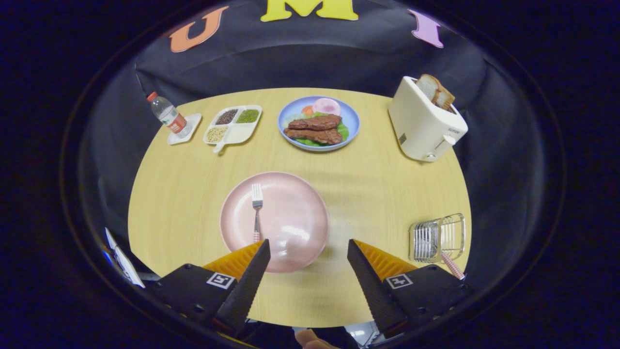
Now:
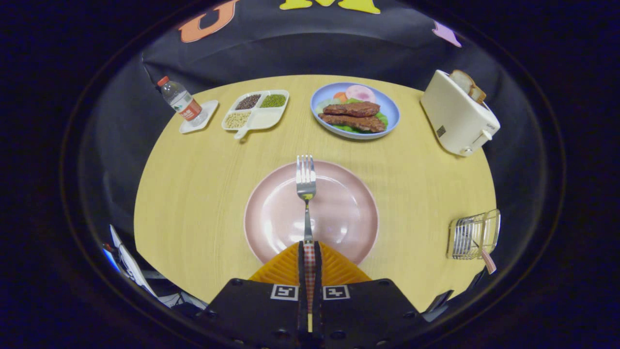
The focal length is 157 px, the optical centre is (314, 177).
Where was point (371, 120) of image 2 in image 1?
[329, 133]
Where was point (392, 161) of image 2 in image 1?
[348, 170]
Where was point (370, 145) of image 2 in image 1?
[329, 156]
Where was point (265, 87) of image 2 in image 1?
[242, 102]
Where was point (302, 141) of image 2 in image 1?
[269, 154]
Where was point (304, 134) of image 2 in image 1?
[271, 148]
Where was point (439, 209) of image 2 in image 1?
[398, 213]
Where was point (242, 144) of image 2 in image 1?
[220, 157]
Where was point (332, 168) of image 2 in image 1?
[292, 179]
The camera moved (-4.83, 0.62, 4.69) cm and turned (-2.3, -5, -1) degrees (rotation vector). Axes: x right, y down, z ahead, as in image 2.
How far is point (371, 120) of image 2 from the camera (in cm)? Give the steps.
In image 1: (329, 133)
Lens distortion: too large to triangulate
Estimated depth ≈ 27.7 cm
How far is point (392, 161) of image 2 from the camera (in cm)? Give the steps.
In image 1: (348, 170)
Lens distortion: too large to triangulate
Estimated depth ≈ 27.9 cm
